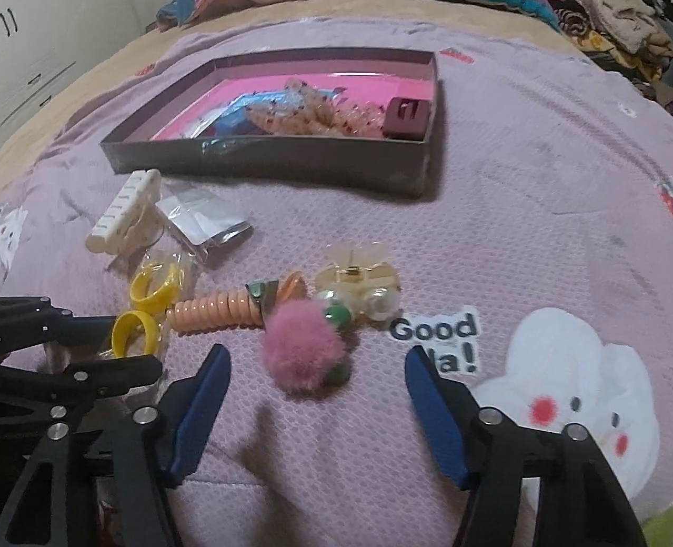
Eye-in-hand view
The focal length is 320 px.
The spot at column 510, row 25 or the spot at column 142, row 434, farther from camera?
spot at column 510, row 25
what depth is the spot at column 54, row 278 at
(Unit: centimeters) Just the number.
19.6
The spot at column 145, row 83 — depth in centimeters? Just the number.
39.5
How far off is the spot at column 232, row 123 from whoever took this picture in centimeters? Just the number.
23.4
